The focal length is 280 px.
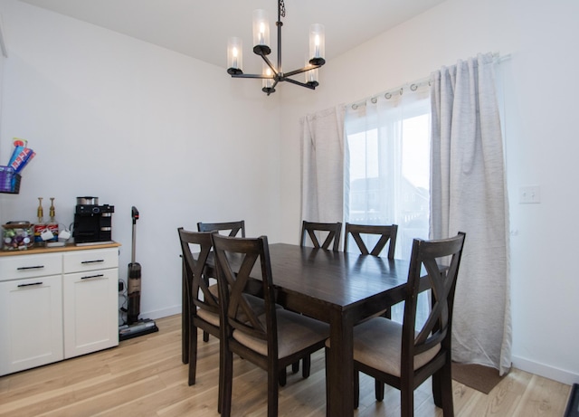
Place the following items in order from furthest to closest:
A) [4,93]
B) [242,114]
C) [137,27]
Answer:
[242,114], [137,27], [4,93]

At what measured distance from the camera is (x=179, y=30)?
268 cm

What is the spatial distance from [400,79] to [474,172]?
1.12 meters

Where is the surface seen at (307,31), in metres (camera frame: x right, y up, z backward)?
(0.17, 1.71, -2.69)

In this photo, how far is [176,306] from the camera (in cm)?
304

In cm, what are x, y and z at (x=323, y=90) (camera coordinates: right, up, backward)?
(41, 141, -333)

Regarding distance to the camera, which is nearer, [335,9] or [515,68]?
[515,68]

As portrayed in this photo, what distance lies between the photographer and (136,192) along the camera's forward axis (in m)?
2.79

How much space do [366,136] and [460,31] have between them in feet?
3.56

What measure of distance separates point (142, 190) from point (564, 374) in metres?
3.61

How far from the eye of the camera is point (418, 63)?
8.05 feet

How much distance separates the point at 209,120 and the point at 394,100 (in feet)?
6.74

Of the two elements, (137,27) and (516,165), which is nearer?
(516,165)

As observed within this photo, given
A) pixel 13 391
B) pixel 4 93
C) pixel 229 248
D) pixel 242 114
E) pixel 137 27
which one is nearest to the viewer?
pixel 229 248

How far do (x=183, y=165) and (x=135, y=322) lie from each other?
1.63 meters

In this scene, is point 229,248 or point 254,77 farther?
point 254,77

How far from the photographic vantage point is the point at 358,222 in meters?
2.94

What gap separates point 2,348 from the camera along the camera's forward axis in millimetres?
1856

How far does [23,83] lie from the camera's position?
227 centimetres

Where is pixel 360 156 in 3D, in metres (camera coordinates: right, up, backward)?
(0.74, 0.54, -2.92)

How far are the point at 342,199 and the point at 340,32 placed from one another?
165 centimetres

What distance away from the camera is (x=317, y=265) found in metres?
1.71

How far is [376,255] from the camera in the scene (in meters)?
2.07
